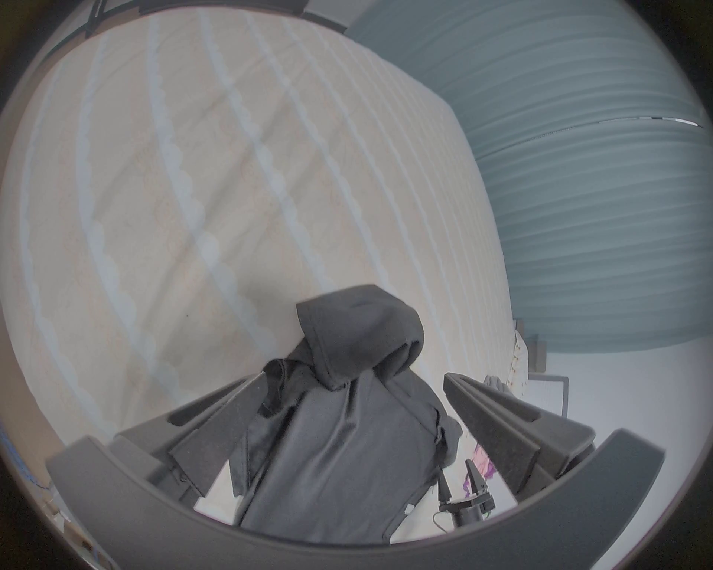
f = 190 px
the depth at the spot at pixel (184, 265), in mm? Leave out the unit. 107
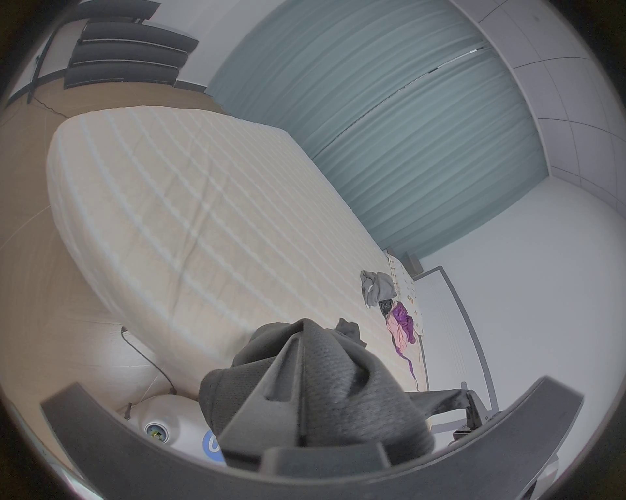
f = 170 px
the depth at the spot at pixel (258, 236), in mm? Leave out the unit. 439
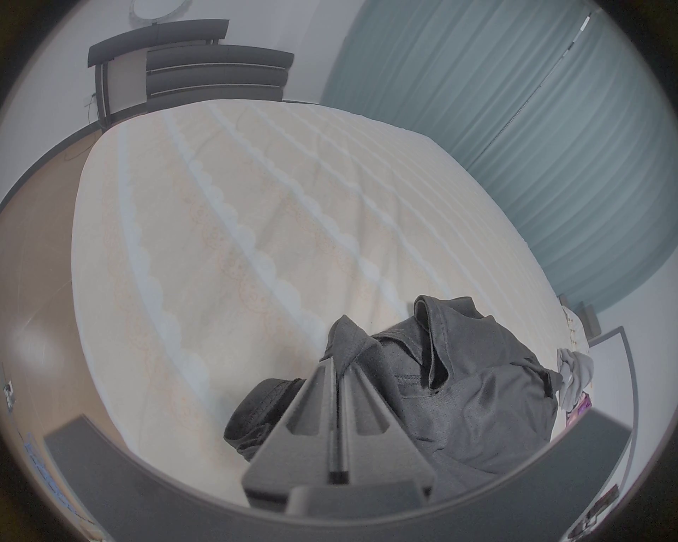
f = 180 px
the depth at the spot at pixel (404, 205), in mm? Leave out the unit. 254
